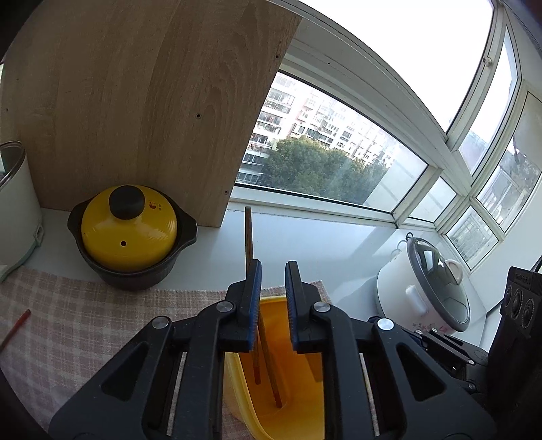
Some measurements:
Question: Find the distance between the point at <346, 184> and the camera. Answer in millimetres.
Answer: 623 millimetres

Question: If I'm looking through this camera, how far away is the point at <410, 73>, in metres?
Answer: 0.388 metres

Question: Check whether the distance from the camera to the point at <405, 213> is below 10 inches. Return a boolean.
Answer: false

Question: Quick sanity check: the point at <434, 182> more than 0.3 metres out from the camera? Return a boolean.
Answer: true

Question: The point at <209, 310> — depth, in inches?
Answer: 3.0 inches

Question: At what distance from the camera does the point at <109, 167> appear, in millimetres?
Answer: 254 millimetres

